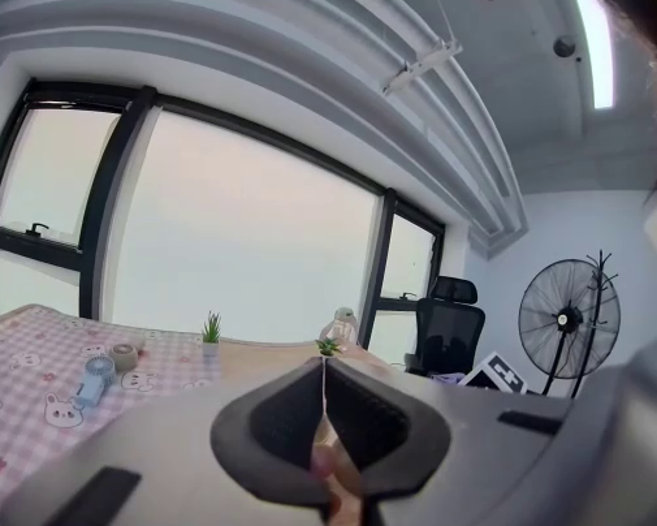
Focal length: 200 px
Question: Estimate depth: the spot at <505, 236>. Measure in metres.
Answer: 2.171 metres

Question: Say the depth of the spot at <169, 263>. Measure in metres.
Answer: 0.815 metres

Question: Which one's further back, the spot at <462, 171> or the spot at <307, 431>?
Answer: the spot at <462, 171>

